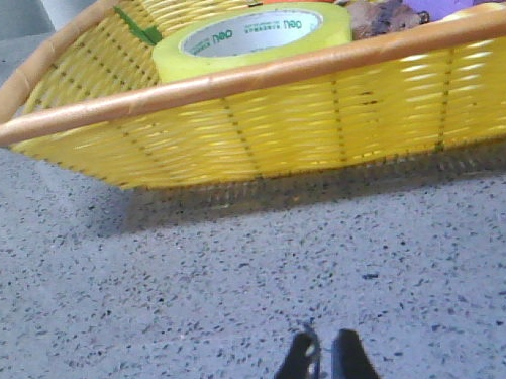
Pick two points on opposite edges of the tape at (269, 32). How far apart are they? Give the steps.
Real span ≈ 10.7 cm
Edge pixels: (152, 57), (349, 15)
Span in pixels = √((349 − 152)² + (57 − 15)²) = 201 px
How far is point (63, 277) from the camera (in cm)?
22.4
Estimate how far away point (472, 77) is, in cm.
19.5
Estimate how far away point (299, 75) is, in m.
0.182
